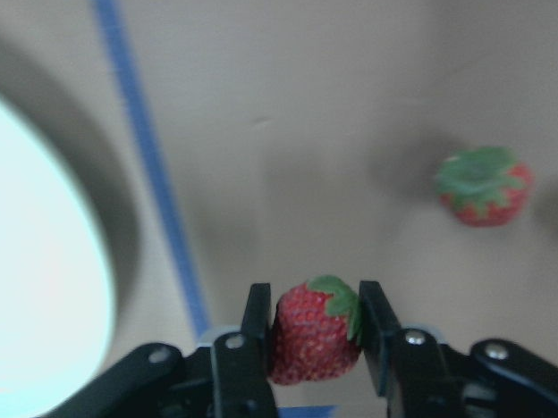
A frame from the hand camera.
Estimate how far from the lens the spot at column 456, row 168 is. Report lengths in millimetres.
152
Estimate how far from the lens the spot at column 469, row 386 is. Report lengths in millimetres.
102
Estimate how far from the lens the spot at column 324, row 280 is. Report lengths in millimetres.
155
